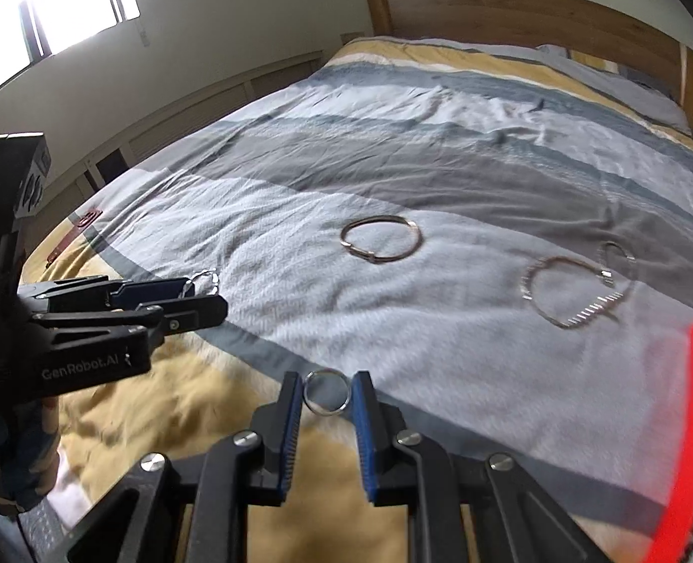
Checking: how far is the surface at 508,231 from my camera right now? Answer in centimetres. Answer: 24.5 cm
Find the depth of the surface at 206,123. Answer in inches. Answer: 50.1 in
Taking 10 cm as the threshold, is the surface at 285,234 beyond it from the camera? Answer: yes
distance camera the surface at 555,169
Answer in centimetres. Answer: 32.5 cm
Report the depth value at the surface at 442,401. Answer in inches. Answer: 6.1 in
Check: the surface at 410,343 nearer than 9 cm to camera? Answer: no
